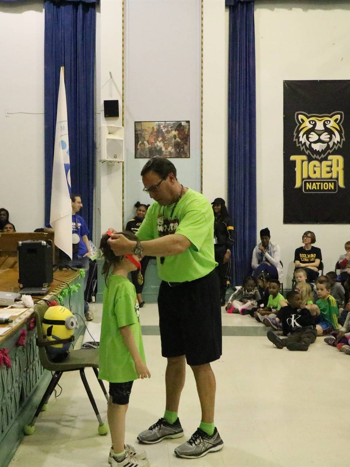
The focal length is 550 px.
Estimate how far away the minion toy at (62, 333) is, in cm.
316.4
